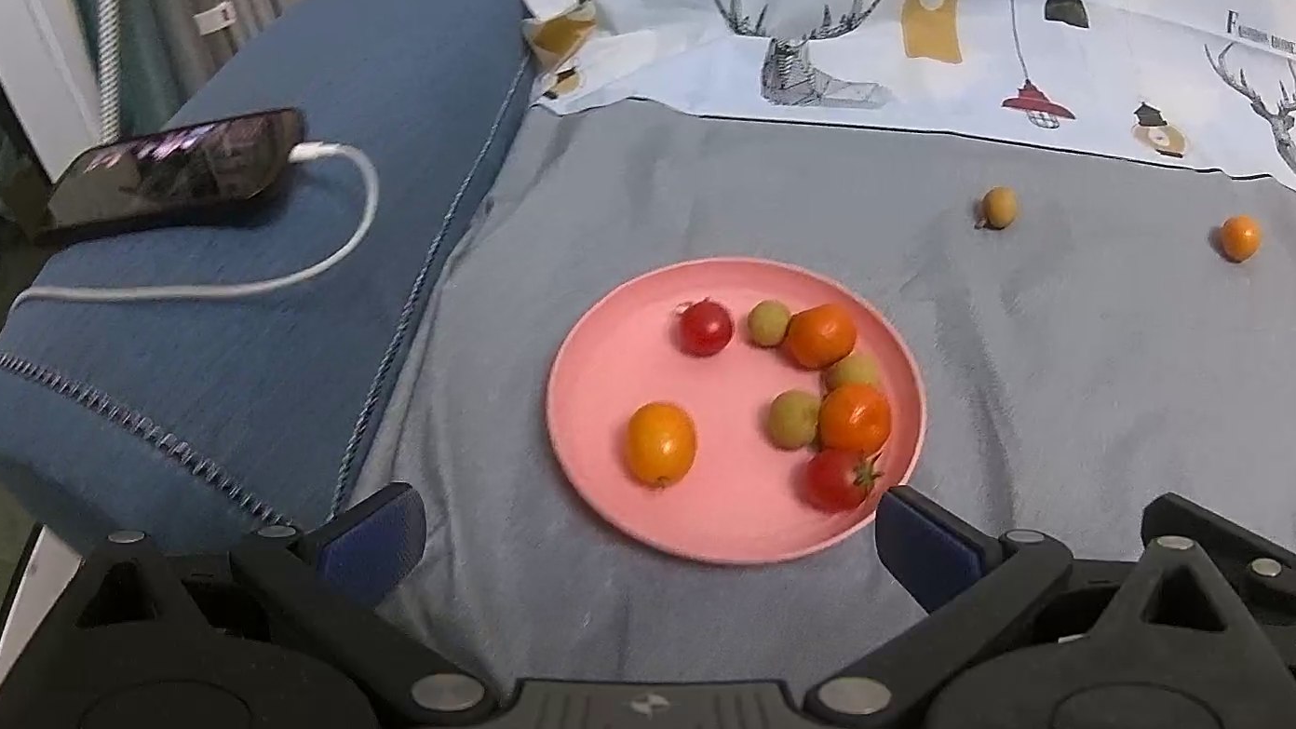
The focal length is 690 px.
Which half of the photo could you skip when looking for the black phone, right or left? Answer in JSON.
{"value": "right"}

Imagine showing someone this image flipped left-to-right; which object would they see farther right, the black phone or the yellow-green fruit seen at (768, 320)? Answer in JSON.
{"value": "the black phone"}

